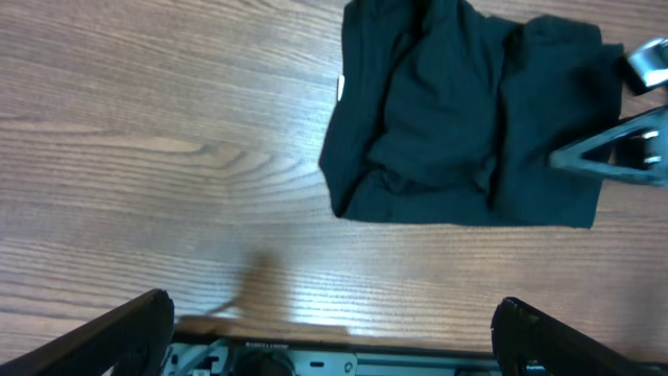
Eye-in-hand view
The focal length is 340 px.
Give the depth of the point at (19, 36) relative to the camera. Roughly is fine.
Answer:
Judging by eye, the point at (19, 36) is 12 in from the camera.
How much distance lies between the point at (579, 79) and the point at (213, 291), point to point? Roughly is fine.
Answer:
Measured in 3D, the distance from the point at (579, 79) to the point at (213, 291) is 18 in.
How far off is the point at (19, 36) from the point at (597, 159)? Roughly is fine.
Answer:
The segment joining the point at (597, 159) and the point at (19, 36) has a length of 22 in.
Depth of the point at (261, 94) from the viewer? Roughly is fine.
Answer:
The point at (261, 94) sits 14 in from the camera.
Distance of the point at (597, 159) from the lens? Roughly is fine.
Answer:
Seen from the camera, the point at (597, 159) lies at a depth of 13 in.
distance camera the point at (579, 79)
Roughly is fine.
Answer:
In camera coordinates, the point at (579, 79) has a depth of 14 in.
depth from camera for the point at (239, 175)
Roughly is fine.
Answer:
The depth of the point at (239, 175) is 14 in.
